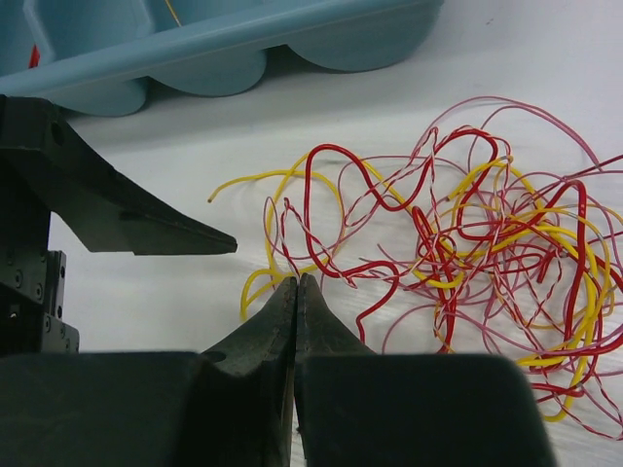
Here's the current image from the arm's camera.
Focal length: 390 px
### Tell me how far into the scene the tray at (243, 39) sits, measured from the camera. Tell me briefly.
In camera coordinates, the tray at (243, 39) has a depth of 22.3 cm.

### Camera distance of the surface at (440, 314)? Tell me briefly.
Along the camera's viewing axis, the surface at (440, 314) is 22.5 cm out.

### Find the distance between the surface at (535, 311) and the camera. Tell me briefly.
The surface at (535, 311) is at a depth of 20.8 cm.

